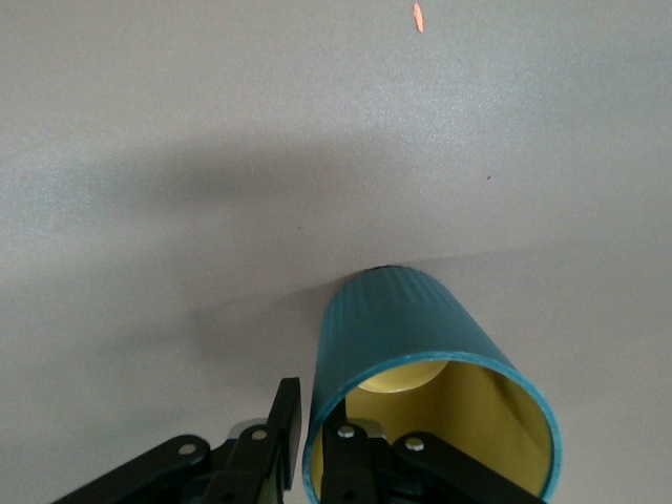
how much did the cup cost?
there's no way to tell the price from this photo.
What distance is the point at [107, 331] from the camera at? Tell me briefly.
The point at [107, 331] sits about 21.6 cm away.
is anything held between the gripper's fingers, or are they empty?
one finger is inside the opening and the other is outside, so the wall sits between them.
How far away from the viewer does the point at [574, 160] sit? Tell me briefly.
Maybe 19.6 cm.
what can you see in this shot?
a blue cup with a yellow inside, two black gripper fingers, a plain greyish surface and a small orange-pink bit near the top.
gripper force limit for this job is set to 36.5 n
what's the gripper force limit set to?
it's set to 36.5 n.
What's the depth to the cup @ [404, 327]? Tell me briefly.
Around 14.4 cm.
